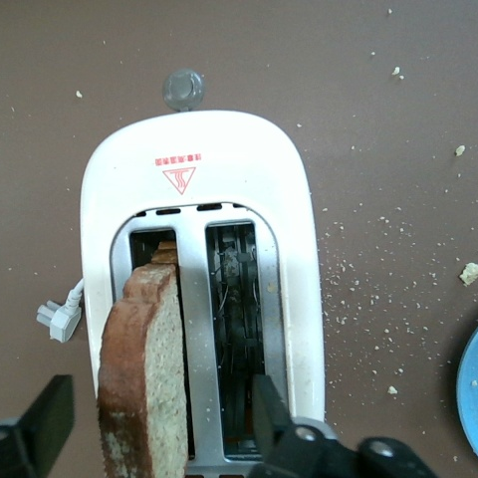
From the fingertips, the distance to the bread at (140, 373) comes to 2.9 centimetres.
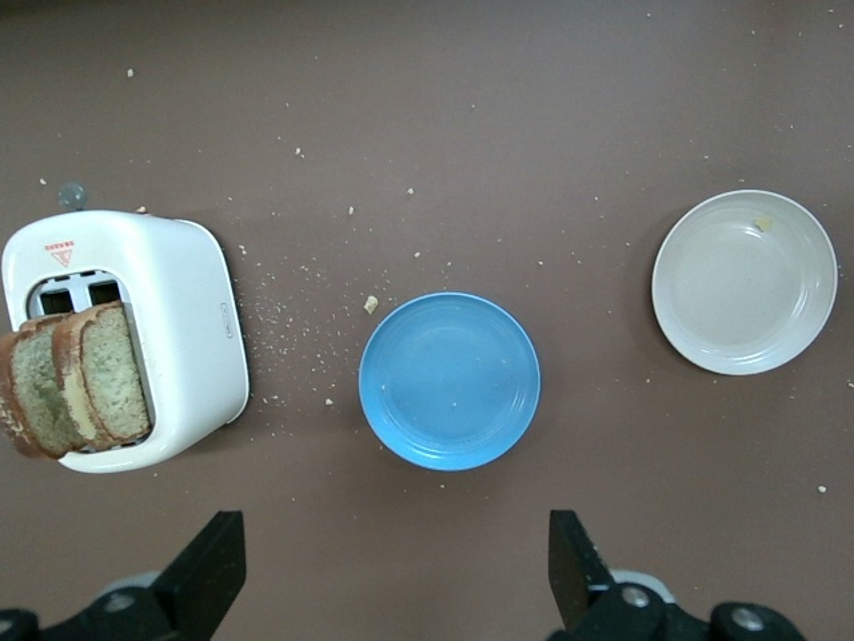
From the fingertips, the distance to the white toaster comes to 39.8 centimetres.
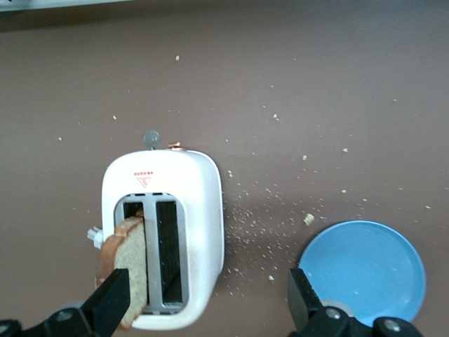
From the fingertips, the distance to the blue plate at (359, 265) comes to 38.3 centimetres.
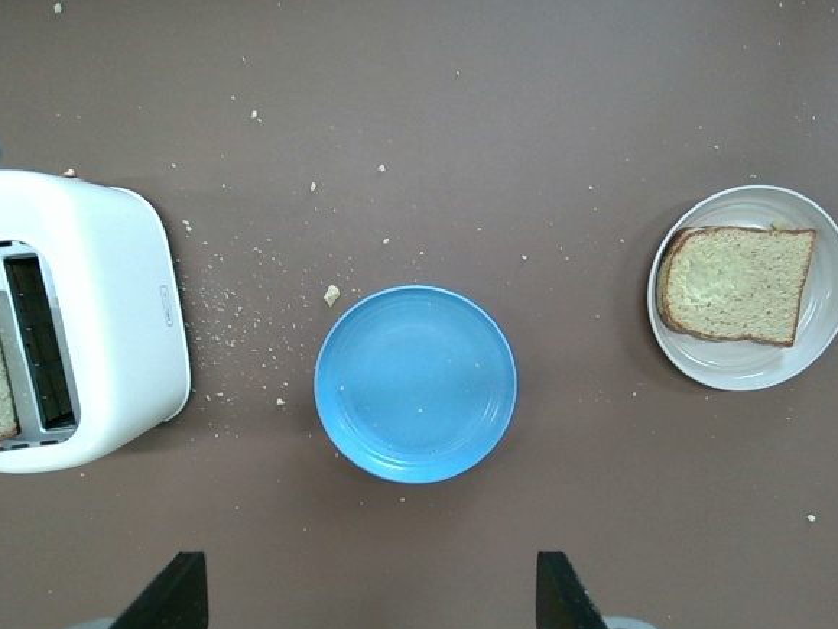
From the fingertips, the distance to the blue plate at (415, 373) comes to 40.4 centimetres.
